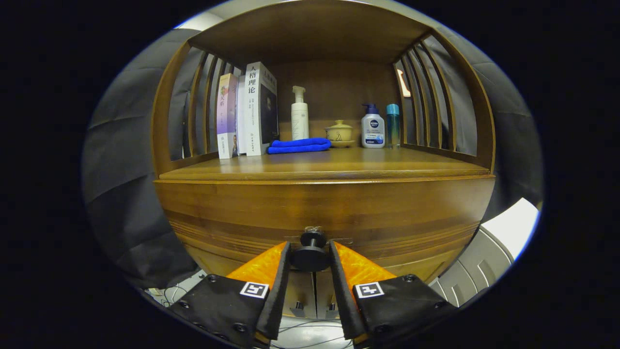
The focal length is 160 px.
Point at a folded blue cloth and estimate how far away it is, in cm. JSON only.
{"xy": [300, 145], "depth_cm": 32.6}
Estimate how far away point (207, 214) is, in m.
0.159
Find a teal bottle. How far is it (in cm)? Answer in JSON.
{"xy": [393, 123], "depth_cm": 35.6}
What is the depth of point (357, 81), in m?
0.395
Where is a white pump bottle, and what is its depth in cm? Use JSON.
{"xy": [300, 115], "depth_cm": 35.8}
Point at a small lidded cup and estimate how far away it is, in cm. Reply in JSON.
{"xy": [339, 133], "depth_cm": 37.5}
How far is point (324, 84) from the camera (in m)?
0.412
